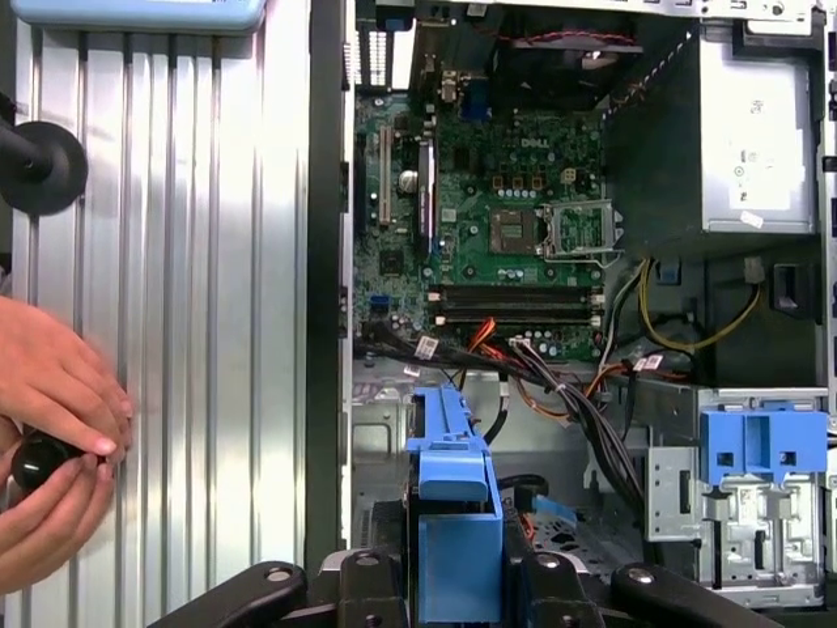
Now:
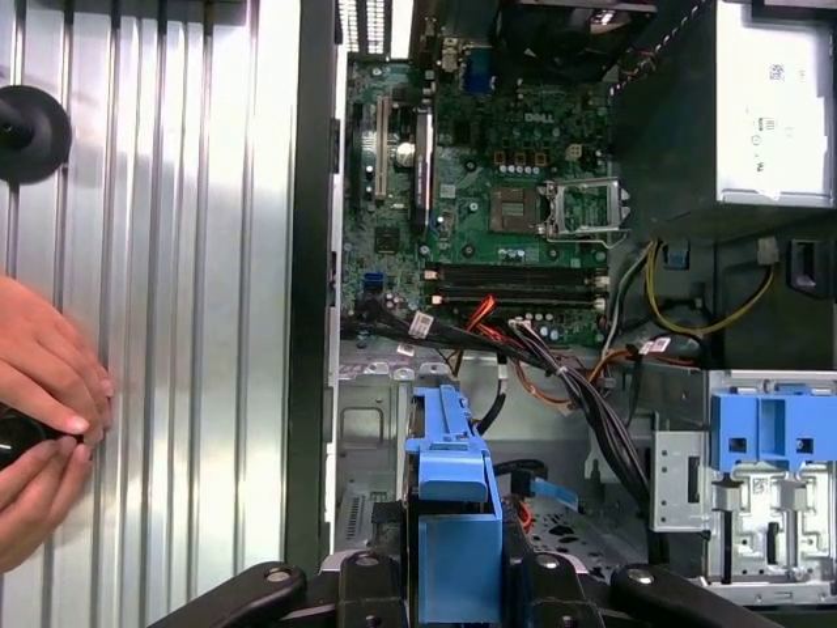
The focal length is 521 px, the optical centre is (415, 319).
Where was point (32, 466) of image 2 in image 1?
[62, 484]
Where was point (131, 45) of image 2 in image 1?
[143, 80]
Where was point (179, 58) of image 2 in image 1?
[189, 91]
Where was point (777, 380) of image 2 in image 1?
[762, 397]
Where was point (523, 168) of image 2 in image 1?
[521, 191]
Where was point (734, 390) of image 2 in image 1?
[721, 408]
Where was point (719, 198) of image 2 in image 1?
[705, 227]
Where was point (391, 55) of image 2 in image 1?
[393, 86]
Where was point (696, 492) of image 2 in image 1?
[687, 504]
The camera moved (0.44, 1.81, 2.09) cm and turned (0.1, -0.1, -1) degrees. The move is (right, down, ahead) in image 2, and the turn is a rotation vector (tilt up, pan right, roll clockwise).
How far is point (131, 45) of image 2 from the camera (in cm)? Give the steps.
Match in image 1: (143, 80)
Lens distortion: small
Corrected for the turn = (143, 80) rotated by (-0.1, 0.1, 1) degrees = (149, 77)
Parallax in y = 77 - 45 = 32 px
Pixels from centre = 77 - 319 = -242 px
Depth = (focal length × move down - pixels from centre × move ahead) / parallax = (521 × 1.81 - (-242) × 2.09) / 32 = (943.01 - (-505.78)) / 32 = 1448.79 / 32 = 45.3 cm
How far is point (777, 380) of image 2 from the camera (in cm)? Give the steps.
Match in image 1: (762, 397)
Lens distortion: small
Corrected for the turn = (762, 397) rotated by (-0.1, 0.1, 1) degrees = (762, 404)
Parallax in y = 404 - 380 = 24 px
Pixels from centre = 404 - 319 = 85 px
Depth = (focal length × move down - pixels from centre × move ahead) / parallax = (521 × 1.81 - 85 × 2.09) / 24 = (943.01 - 177.65) / 24 = 765.36 / 24 = 31.9 cm
